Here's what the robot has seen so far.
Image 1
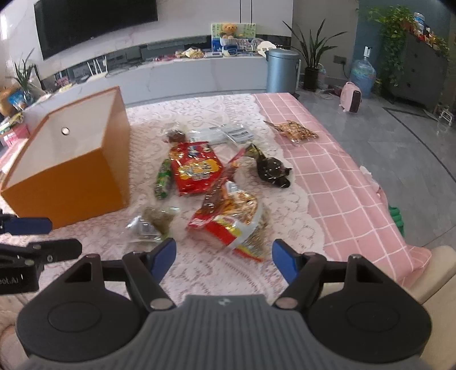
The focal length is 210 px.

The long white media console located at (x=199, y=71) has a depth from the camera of 1.56 m.
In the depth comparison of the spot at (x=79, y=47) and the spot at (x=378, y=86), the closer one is the spot at (x=79, y=47).
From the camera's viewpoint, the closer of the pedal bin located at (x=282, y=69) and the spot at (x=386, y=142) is the spot at (x=386, y=142).
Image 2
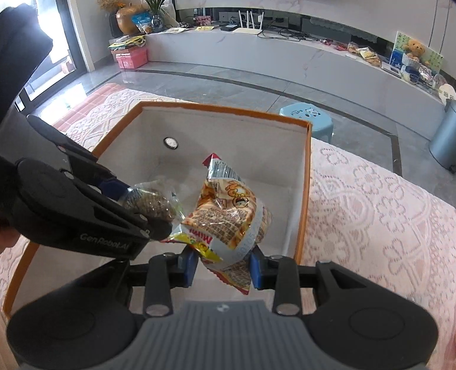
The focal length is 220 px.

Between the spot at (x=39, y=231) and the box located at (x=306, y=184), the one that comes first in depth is the spot at (x=39, y=231).
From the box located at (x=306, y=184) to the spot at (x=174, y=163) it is 0.22 m.
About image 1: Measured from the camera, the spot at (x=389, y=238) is 0.25 m away.
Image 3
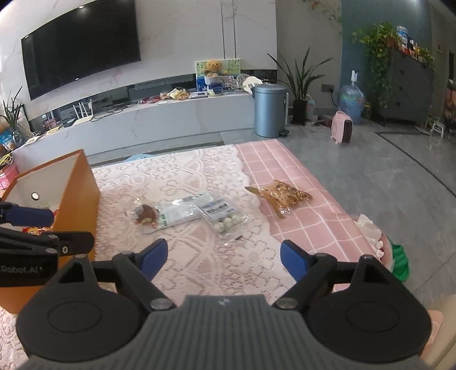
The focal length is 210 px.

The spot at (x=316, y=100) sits 2.03 m from the camera.
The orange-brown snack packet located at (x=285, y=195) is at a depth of 0.37 m.
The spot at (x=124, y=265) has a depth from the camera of 0.08 m.
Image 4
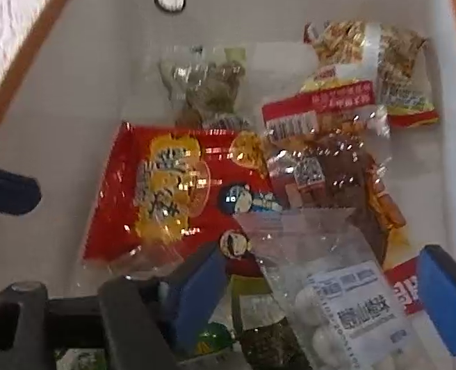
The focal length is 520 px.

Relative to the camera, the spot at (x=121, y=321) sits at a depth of 0.08 m.
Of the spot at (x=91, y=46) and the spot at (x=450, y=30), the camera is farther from the spot at (x=91, y=46).
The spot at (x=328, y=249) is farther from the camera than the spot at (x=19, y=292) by 0.12 m.
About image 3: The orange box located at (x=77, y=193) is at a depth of 0.31 m.
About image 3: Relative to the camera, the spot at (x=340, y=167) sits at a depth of 1.25 m.
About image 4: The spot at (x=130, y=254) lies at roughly 0.27 m from the camera.
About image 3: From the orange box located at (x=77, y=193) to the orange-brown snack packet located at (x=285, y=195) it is 0.37 m.
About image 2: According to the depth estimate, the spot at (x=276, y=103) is 1.25 m from the camera.
